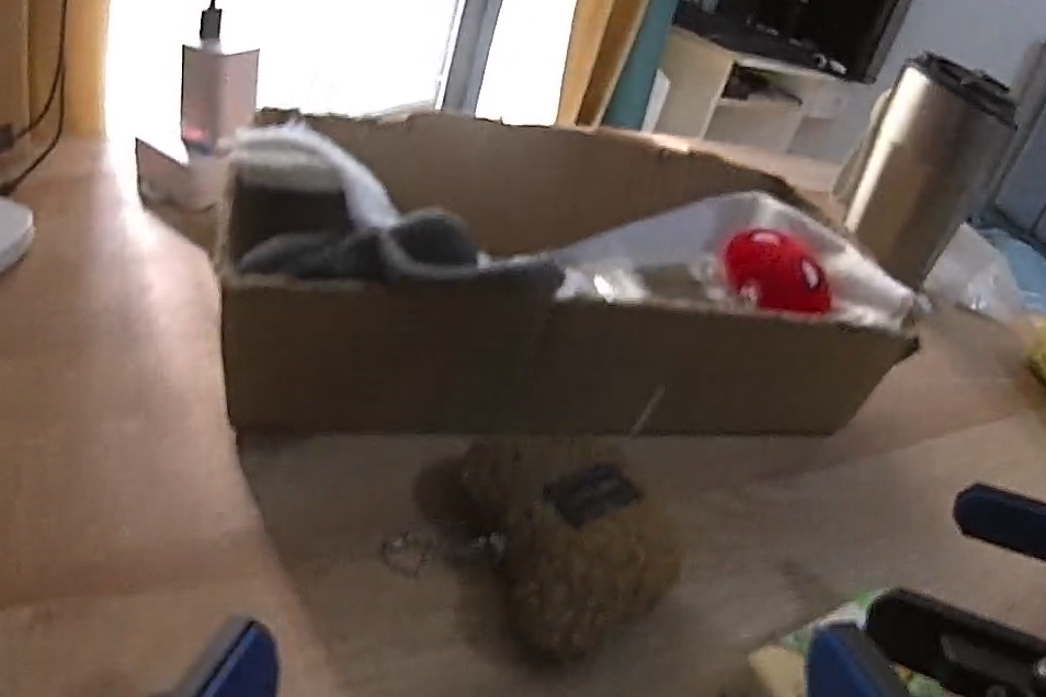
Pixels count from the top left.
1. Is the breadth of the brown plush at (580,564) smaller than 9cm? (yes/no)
yes
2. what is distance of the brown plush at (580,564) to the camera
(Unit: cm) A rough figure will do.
~17cm
